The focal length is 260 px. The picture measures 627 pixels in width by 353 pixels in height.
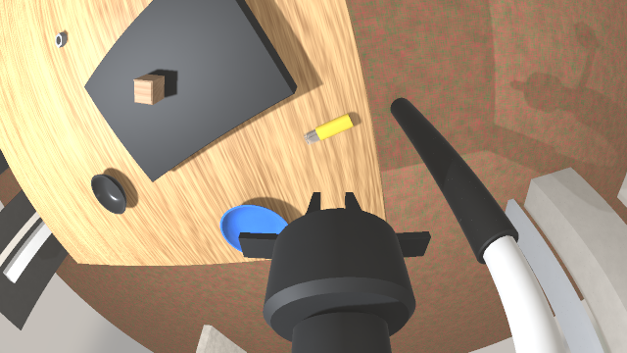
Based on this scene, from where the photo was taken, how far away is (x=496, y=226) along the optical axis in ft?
1.13

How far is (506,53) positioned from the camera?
2.559 ft

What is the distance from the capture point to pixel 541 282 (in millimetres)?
854

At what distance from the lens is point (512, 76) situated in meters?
0.83

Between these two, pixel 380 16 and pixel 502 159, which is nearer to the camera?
pixel 380 16

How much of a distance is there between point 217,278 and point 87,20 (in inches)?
71.86

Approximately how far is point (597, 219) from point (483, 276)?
1083mm

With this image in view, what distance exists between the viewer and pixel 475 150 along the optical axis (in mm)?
1044

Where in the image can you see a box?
[198,73]

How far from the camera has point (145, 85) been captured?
194mm

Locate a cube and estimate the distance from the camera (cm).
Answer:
(149, 89), 19.6 cm

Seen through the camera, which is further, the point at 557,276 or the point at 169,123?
the point at 557,276

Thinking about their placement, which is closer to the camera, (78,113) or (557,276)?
(78,113)

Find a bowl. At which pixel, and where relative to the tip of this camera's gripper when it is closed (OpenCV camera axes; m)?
(249, 223), offset (-0.106, 0.051, 0.161)

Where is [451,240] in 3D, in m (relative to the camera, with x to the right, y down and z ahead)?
(0.845, 0.394, 1.379)

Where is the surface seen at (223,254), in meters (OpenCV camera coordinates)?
(-0.152, 0.132, 0.402)

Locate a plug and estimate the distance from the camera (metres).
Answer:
(328, 128), 0.261 metres

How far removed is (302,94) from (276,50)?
2.08 inches

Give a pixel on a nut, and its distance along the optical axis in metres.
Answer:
[61, 39], 0.189 metres

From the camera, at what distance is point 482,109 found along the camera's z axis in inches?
36.68

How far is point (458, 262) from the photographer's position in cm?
150.2

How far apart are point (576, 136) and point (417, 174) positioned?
1.12 m
